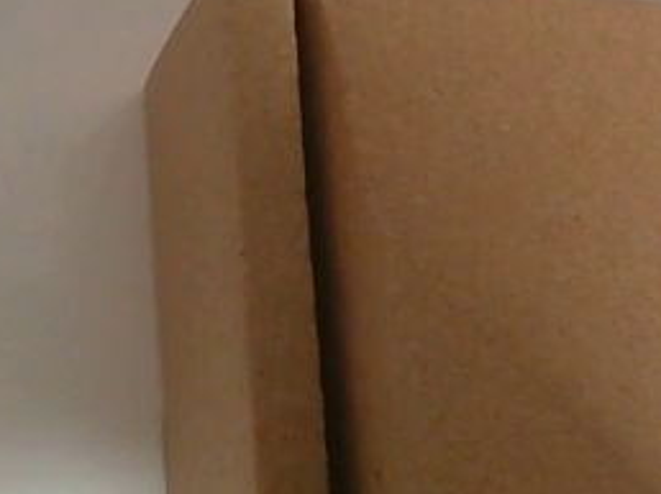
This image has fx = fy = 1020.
Seen from the camera, the spot at 42,129 lies further off than the spot at 465,244 by about 47 millimeters.
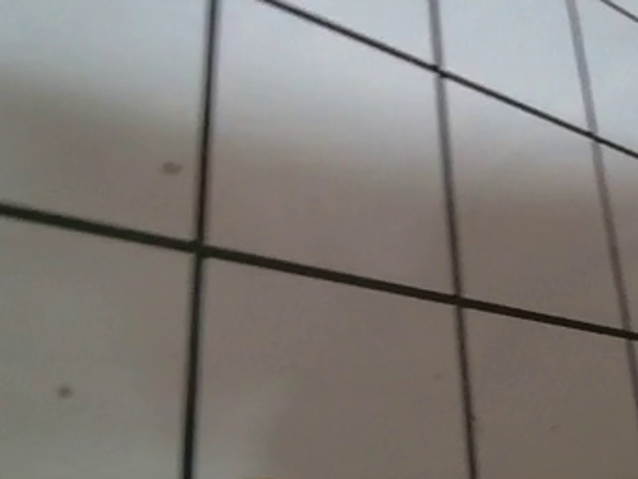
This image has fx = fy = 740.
Seen from the camera, the spot at 561,145 lies further off than the spot at 255,32 by about 77 millimeters.
